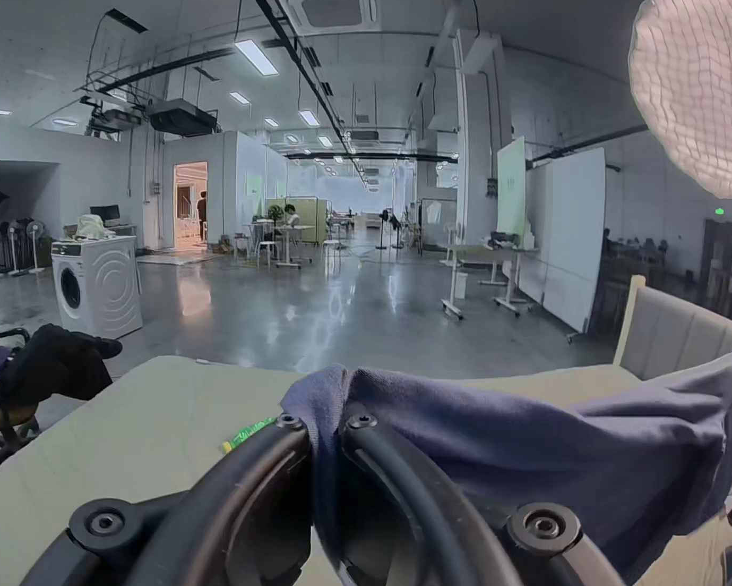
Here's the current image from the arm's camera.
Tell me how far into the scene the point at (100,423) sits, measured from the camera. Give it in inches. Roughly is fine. 23 in
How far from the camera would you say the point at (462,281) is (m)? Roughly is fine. 3.79 m
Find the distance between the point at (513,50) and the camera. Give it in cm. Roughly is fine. 496 cm
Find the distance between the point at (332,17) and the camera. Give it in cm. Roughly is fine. 238 cm
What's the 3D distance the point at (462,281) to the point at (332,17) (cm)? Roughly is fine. 354 cm
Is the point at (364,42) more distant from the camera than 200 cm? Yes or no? yes
